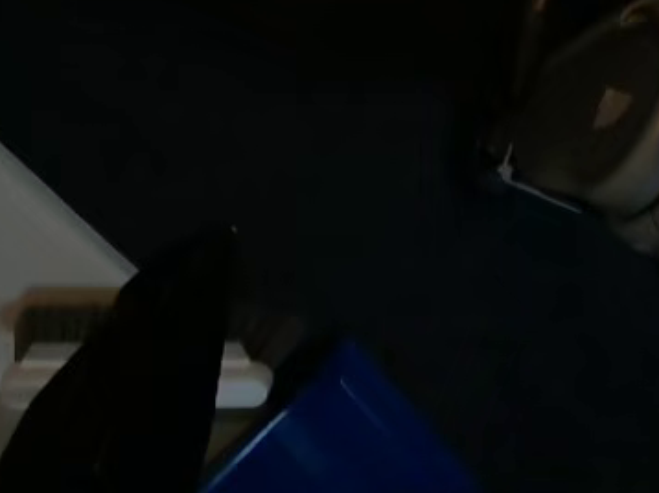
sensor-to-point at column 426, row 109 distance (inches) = 24
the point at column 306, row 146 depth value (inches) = 24
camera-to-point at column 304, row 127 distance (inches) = 24
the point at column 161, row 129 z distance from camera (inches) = 24
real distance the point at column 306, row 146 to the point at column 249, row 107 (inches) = 2
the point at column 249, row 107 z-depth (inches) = 24
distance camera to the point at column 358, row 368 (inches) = 27
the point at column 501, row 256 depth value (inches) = 25
